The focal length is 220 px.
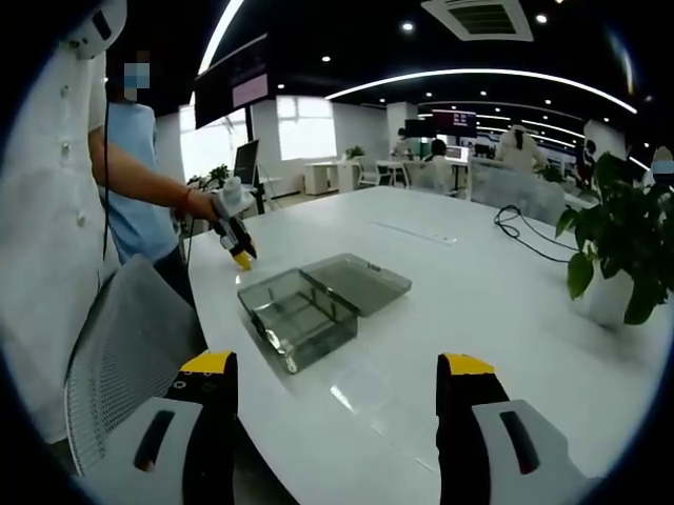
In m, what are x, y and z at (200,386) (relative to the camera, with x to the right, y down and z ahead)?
(-0.062, 0.058, 0.073)

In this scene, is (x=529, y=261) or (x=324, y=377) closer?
(x=324, y=377)

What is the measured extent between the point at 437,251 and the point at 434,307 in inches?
8.38

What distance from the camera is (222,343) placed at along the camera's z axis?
0.282 m

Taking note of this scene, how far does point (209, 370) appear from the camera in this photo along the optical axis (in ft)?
0.284

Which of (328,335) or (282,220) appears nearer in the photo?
(328,335)

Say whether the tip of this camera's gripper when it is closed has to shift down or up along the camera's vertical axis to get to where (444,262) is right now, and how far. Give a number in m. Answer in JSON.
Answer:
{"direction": "up", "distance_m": 0.050}

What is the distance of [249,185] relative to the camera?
955 millimetres

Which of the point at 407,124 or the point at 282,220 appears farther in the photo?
the point at 407,124

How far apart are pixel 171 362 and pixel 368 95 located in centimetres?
659.8

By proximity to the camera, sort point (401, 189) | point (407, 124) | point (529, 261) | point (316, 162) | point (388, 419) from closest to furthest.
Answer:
point (388, 419) < point (529, 261) < point (401, 189) < point (407, 124) < point (316, 162)

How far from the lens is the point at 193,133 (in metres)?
3.540

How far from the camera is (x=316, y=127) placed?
16.637 feet

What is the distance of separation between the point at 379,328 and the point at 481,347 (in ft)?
0.495

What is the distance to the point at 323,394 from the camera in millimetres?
213

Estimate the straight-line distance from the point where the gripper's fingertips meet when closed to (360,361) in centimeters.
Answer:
14.5

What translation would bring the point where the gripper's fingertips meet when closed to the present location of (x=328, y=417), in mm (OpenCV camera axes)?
(-14, 103, 61)

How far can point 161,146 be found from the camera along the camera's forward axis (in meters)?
3.219

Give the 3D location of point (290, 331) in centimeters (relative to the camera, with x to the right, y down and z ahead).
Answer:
(-6.9, 10.8, 30.4)

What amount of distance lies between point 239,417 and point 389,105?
6735 millimetres

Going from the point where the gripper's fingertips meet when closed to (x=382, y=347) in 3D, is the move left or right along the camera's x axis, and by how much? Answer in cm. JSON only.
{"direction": "right", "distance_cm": 5.4}

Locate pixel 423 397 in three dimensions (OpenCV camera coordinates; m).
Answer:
(0.093, 0.152, 0.194)

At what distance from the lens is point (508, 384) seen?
6.89 inches

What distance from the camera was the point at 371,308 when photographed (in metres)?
0.290

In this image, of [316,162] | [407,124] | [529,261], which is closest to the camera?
[529,261]

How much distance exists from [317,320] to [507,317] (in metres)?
0.308

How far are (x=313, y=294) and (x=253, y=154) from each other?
33.79 inches
